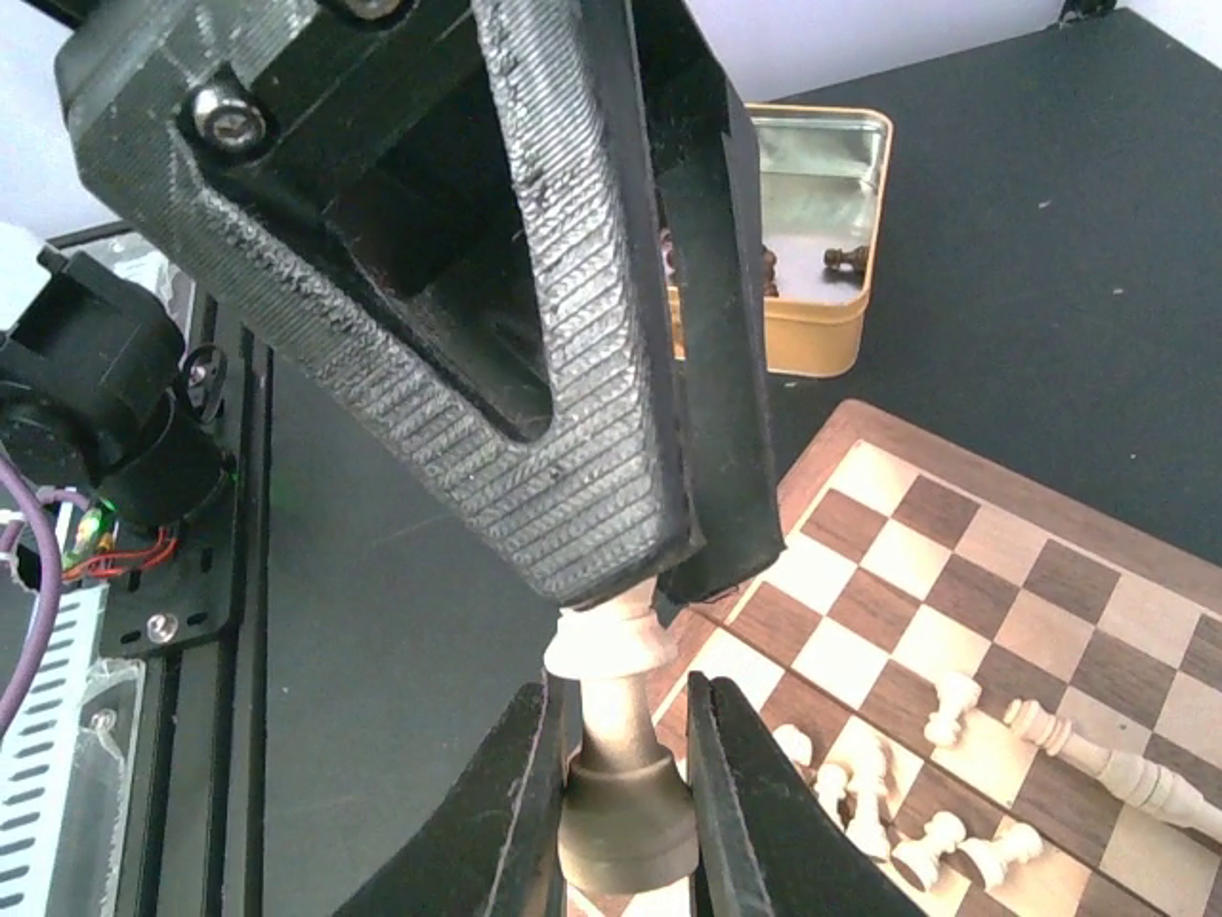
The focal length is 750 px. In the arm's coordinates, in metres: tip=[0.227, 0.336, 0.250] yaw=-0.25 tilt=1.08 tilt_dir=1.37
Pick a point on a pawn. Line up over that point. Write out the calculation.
Pawn: at (1016, 845)
Where the gripper would land: (624, 720)
Error right in the image ~ 0.119 m
Error up in the image ~ 0.016 m (as if seen from straight overhead; perspective puts the point's pixel below the landing spot)
Image right, in the arm's axes = (cos(yaw), sin(yaw)) = (cos(-0.25), sin(-0.25)) = (0.969, -0.247)
Image up, in the arm's axes = (-sin(yaw), cos(yaw)) = (0.247, 0.969)
Move = error right * image right + error up * image up = 0.119 * (0.969, -0.247) + 0.016 * (0.247, 0.969) = (0.119, -0.014) m
Target = tip + move = (0.227, 0.336) + (0.119, -0.014) = (0.346, 0.322) m
Length of the move = sqrt(0.119**2 + (-0.014)**2) = 0.120 m
Already lined up (within 0.02 m)? 0.120 >= 0.02, so no
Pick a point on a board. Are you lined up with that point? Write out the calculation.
Board: at (930, 562)
Where the gripper would land: (624, 720)
Error right in the image ~ 0.117 m
Error up in the image ~ 0.130 m
Image right, in the arm's axes = (cos(yaw), sin(yaw)) = (cos(-0.25), sin(-0.25)) = (0.969, -0.247)
Image up, in the arm's axes = (-sin(yaw), cos(yaw)) = (0.247, 0.969)
Move = error right * image right + error up * image up = 0.117 * (0.969, -0.247) + 0.130 * (0.247, 0.969) = (0.145, 0.097) m
Target = tip + move = (0.227, 0.336) + (0.145, 0.097) = (0.372, 0.433) m
Length of the move = sqrt(0.145**2 + 0.097**2) = 0.174 m
Lined up (within 0.02 m)? 0.174 >= 0.02, so no
